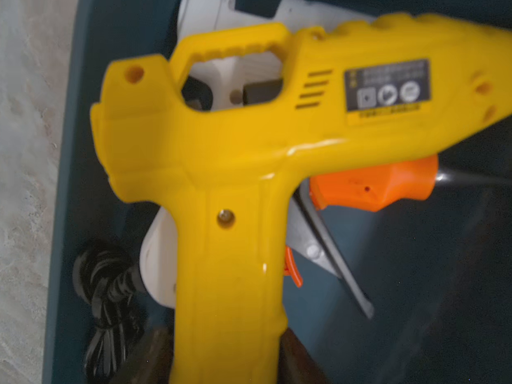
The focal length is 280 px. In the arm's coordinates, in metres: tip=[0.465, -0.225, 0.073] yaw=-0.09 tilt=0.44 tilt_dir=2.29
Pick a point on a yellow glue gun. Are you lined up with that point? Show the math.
Yellow glue gun: pixel (398, 84)
Where the gripper would land: (220, 337)
Error right in the picture ≈ 0.045 m
Error up in the picture ≈ 0.074 m
Picture right, in the arm's axes = (cos(yaw), sin(yaw)) = (cos(-0.09), sin(-0.09)) = (0.996, -0.090)
Picture up, in the arm's axes = (-sin(yaw), cos(yaw)) = (0.090, 0.996)
Move = error right × picture right + error up × picture up = 0.045 × (0.996, -0.090) + 0.074 × (0.090, 0.996) = (0.051, 0.070) m
Target = tip + move = (0.465, -0.225) + (0.051, 0.070) = (0.516, -0.155) m
Distance to move = √(0.051² + 0.070²) = 0.087 m
Lined up (within 0.02 m)? 0.087 ≥ 0.02, so no
